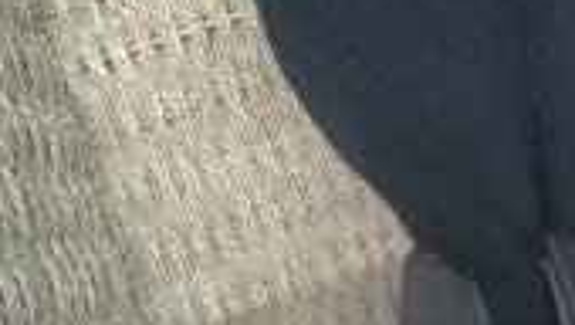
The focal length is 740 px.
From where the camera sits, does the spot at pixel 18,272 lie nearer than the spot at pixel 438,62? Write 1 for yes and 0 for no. 0
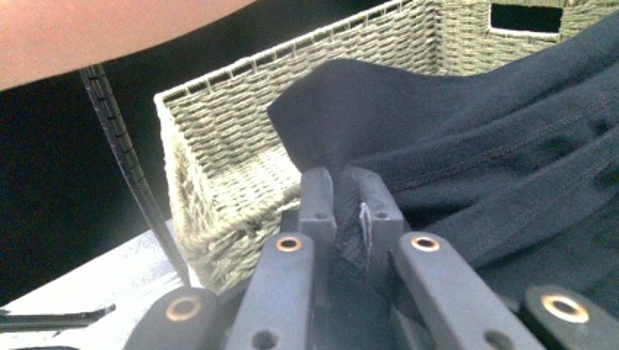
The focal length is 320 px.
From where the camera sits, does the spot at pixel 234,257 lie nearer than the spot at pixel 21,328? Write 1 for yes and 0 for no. 1
